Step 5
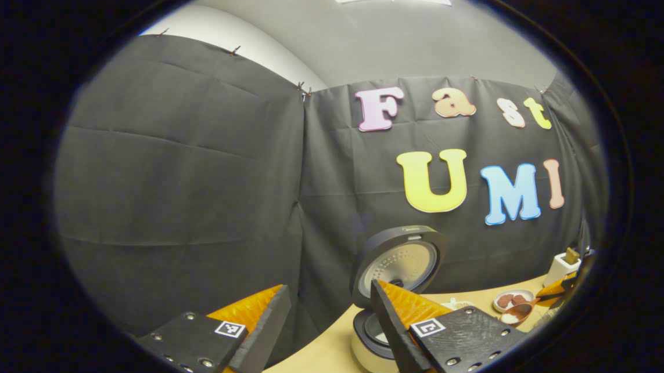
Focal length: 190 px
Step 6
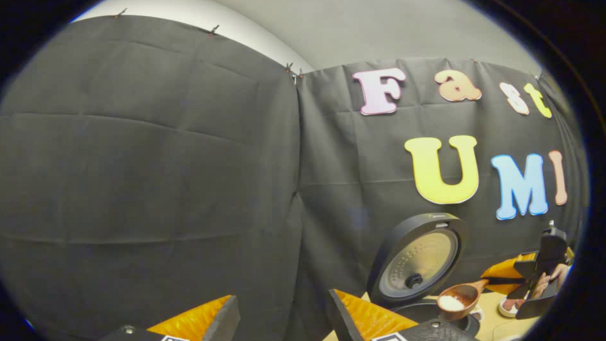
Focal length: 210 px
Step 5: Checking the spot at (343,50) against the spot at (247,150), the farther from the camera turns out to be the spot at (343,50).
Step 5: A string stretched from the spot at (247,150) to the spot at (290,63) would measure 2775 millimetres.
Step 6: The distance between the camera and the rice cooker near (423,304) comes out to 293 millimetres.
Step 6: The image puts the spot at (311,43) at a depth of 2659 millimetres.
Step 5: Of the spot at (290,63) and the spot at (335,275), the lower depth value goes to the spot at (335,275).
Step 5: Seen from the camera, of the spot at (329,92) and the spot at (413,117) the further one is the spot at (329,92).
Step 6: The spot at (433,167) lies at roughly 758 millimetres from the camera.
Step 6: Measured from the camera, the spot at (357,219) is 887 millimetres away.
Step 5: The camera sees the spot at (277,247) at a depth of 821 millimetres.
